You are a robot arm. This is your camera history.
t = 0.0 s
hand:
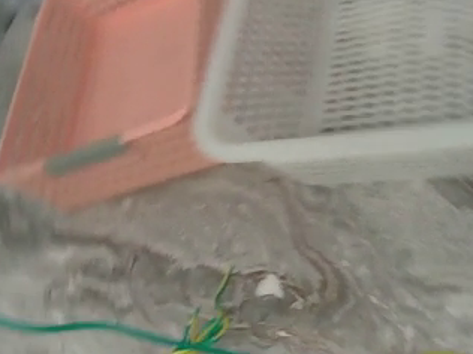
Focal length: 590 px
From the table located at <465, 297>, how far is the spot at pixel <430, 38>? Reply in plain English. The distance from the table located at <465, 297> to the spot at pixel <430, 38> is 21.4 cm.
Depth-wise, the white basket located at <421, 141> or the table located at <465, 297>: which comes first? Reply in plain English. Of the white basket located at <421, 141> and the table located at <465, 297>, nearest the camera position is the white basket.
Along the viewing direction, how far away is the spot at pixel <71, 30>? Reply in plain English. In this image, the depth of the spot at pixel <71, 30> is roughly 67.4 cm.
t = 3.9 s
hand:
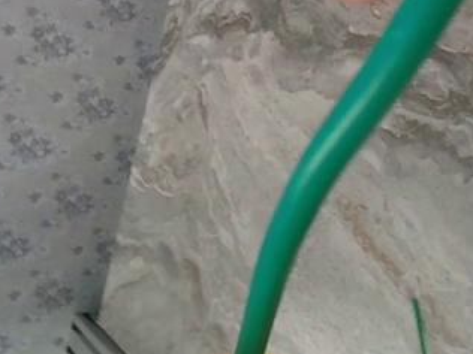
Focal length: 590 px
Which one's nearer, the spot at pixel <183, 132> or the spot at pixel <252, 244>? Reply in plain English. Between the spot at pixel <183, 132> and the spot at pixel <252, 244>, the one more in the foreground is the spot at pixel <252, 244>.
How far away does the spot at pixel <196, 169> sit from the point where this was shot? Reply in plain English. The spot at pixel <196, 169> sits 54.0 cm from the camera.
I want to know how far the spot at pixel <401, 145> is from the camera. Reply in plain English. The spot at pixel <401, 145> appears at a camera distance of 36.3 cm.
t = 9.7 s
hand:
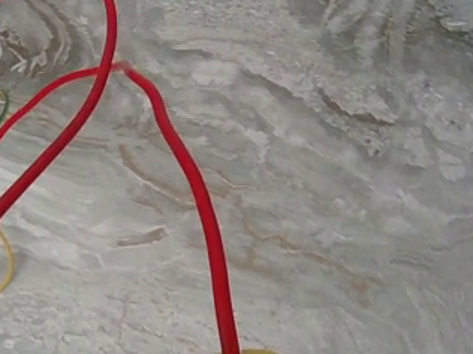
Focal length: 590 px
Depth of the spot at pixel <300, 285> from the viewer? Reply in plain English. Judging by eye, the spot at pixel <300, 285> is 26.5 cm from the camera.
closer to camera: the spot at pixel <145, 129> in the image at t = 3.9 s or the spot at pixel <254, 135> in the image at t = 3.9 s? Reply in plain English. Depth-wise, of the spot at pixel <145, 129> in the image at t = 3.9 s and the spot at pixel <254, 135> in the image at t = 3.9 s, the nearer is the spot at pixel <254, 135> in the image at t = 3.9 s.
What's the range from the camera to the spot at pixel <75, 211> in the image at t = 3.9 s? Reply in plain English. The distance from the camera to the spot at pixel <75, 211> in the image at t = 3.9 s comes out to 68.8 cm.
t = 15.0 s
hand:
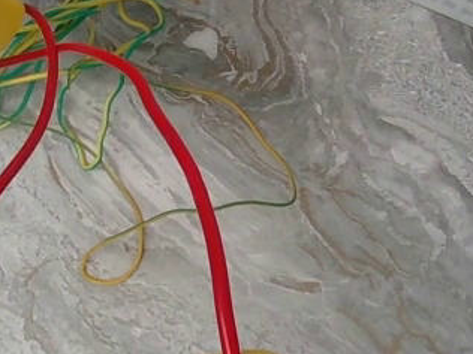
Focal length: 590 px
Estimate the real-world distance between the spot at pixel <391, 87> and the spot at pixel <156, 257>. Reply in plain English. The 3D distance between the spot at pixel <391, 87> and the spot at pixel <156, 257> comes to 15.8 cm.
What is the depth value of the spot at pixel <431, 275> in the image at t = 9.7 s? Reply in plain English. The distance from the camera to the spot at pixel <431, 275> in the image at t = 9.7 s comes out to 26.0 cm.
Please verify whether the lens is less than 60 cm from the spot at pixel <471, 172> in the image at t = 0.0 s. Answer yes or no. Yes
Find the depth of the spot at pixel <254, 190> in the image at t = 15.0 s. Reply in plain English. The spot at pixel <254, 190> in the image at t = 15.0 s appears at a camera distance of 30.2 cm.
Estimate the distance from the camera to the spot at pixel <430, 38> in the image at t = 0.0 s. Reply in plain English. The distance between the lens and the spot at pixel <430, 38> in the image at t = 0.0 s is 46.4 cm.
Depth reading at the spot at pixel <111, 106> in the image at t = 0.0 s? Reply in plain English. The spot at pixel <111, 106> in the image at t = 0.0 s sits 62.3 cm from the camera.
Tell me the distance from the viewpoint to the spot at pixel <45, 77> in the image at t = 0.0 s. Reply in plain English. Looking through the camera, the spot at pixel <45, 77> in the image at t = 0.0 s is about 61.4 cm away.
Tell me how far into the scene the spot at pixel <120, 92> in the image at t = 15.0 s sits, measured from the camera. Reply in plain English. The spot at pixel <120, 92> in the image at t = 15.0 s is at a depth of 32.6 cm.
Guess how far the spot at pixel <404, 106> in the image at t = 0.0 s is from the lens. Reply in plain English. From where the picture was taken, the spot at pixel <404, 106> in the image at t = 0.0 s is about 44.1 cm away.
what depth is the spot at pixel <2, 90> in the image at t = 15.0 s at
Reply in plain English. Relative to the camera, the spot at pixel <2, 90> in the image at t = 15.0 s sits at a depth of 32.6 cm.
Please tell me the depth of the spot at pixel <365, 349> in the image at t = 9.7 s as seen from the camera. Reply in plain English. Judging by eye, the spot at pixel <365, 349> in the image at t = 9.7 s is 25.4 cm from the camera.
